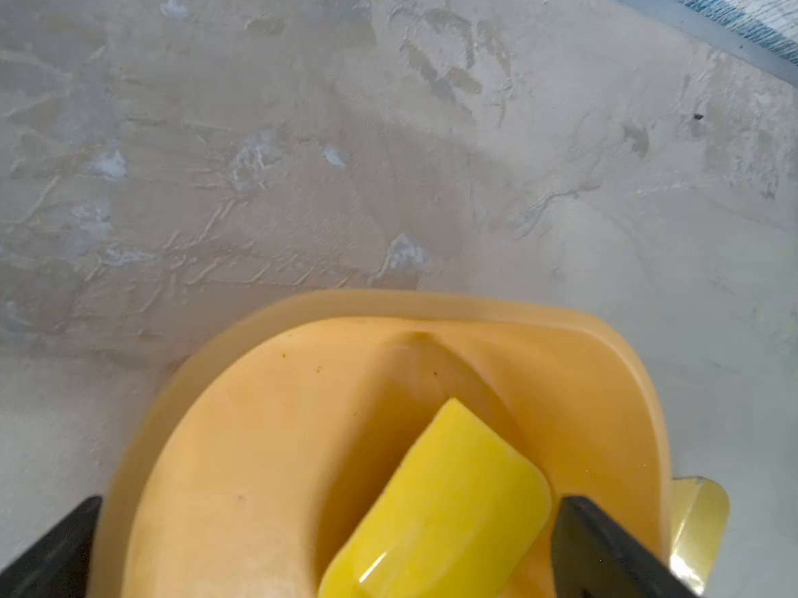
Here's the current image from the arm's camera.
> Quick sanity check: is the yellow toy shovel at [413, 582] closer than 100 millimetres to the end effector tips?
yes
